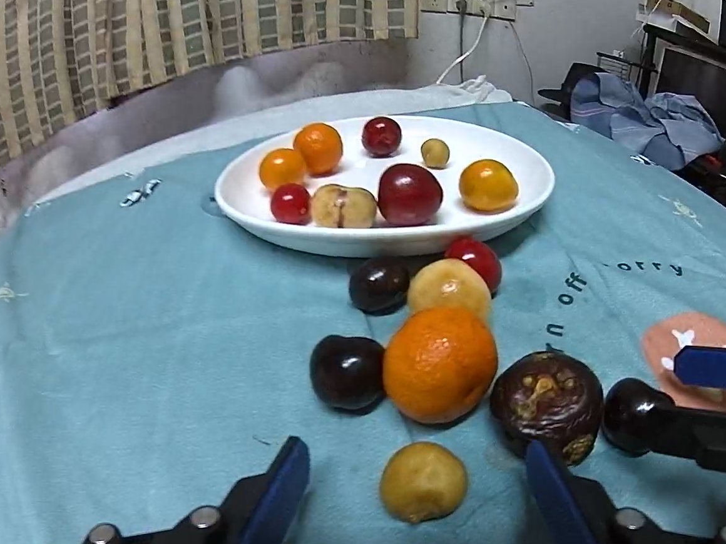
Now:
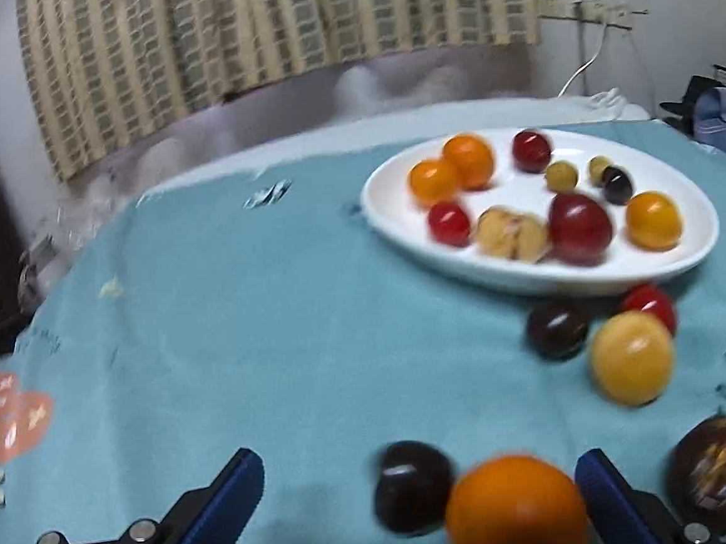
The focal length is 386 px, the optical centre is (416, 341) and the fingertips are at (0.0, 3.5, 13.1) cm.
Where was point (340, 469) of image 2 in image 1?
[191, 422]
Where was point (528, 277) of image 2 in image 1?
[351, 241]
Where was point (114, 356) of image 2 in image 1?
[7, 349]
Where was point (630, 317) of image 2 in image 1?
[441, 264]
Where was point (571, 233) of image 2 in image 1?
[397, 200]
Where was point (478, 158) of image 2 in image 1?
[326, 145]
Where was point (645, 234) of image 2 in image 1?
[478, 197]
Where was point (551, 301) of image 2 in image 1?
[375, 260]
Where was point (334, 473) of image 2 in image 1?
[186, 426]
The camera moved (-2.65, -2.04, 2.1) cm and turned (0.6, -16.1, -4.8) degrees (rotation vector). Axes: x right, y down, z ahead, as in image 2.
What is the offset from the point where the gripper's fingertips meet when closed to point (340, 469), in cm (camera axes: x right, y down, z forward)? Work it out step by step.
Match in image 1: (191, 422)
Lens distortion: noticeable, but triangulation still works here
Corrected for the turn = (191, 422) rotated by (-0.6, 16.1, 4.8) degrees = (313, 404)
Disparity in y = 404 − 469 = -65 px
Pixels from centre = 404 − 341 = 63 px
Depth = (focal length × move down − pixels from centre × move ahead) ÷ disparity = (386 × (-2.04) − 63 × 2.1) ÷ (-65) = (-787.44 − 132.3) ÷ (-65) = -919.74 ÷ (-65) = 14.1 cm
Right of the camera ≈ -2.9 cm
Down from the camera ≈ 4.9 cm
Offset = (right, down, depth) − fingertips = (-2.9, 4.9, 14.1) − (0.0, 3.5, 13.1) = (-2.9, 1.4, 1.0) cm
Would closing now pinch that exact spot? maybe
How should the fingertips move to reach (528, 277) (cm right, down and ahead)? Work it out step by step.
Match in image 1: (351, 241)
Lens distortion: too large to triangulate
Estimated depth ≈ 16.6 cm
Right of the camera ≈ 5.0 cm
Down from the camera ≈ -2.8 cm
Offset = (right, down, depth) − fingertips = (5.0, -2.8, 16.6) − (0.0, 3.5, 13.1) = (5.0, -6.3, 3.5) cm
Would closing now pinch that exact spot? no
